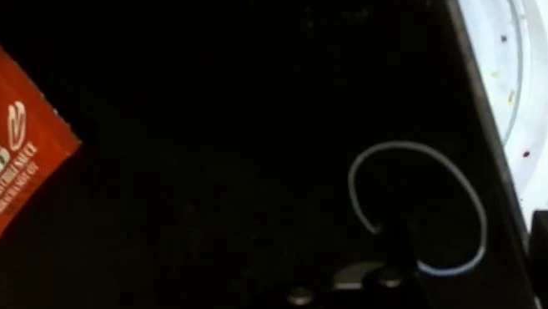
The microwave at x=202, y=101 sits 17.7 cm from the camera.
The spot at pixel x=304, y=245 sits 18.4 cm from the camera.
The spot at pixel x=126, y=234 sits 21.8 cm from the camera.
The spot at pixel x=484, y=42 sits 35.6 cm from the camera.
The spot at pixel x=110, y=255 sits 22.7 cm from the camera.
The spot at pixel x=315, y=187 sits 17.2 cm from the camera.
